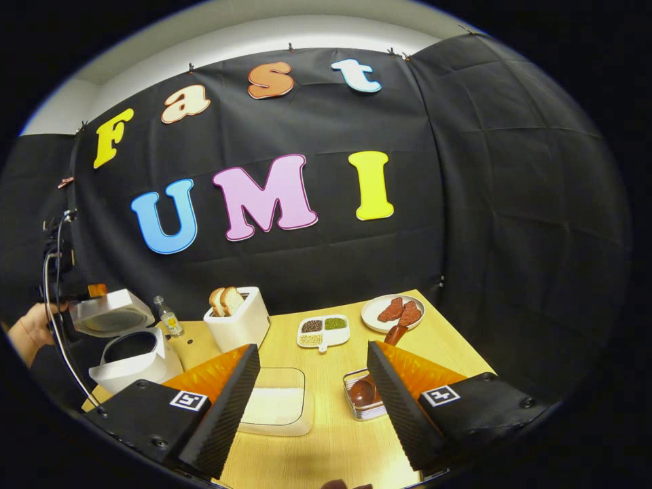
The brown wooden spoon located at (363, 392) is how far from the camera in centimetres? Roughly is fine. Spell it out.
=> Thirty centimetres.
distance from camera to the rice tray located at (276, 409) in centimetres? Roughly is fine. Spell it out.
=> Thirty-two centimetres.
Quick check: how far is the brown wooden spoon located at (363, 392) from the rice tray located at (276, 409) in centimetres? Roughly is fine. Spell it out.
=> Nineteen centimetres.
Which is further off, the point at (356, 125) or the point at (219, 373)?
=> The point at (356, 125).
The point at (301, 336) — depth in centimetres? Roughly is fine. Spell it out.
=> Sixty centimetres.
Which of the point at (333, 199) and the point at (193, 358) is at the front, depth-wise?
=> The point at (193, 358).
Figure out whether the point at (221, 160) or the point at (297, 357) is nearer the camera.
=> The point at (297, 357).
